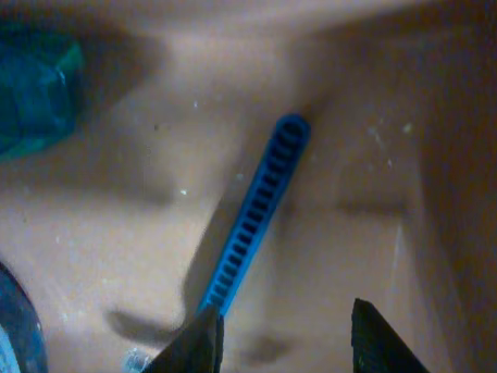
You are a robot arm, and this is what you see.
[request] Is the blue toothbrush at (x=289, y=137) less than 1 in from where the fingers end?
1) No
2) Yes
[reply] 1) No
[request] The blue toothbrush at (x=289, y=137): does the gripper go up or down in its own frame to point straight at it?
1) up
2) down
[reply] 1) up
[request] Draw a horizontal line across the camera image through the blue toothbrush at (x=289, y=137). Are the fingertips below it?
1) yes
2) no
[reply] 1) yes
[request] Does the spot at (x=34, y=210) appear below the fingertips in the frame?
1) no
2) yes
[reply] 1) no
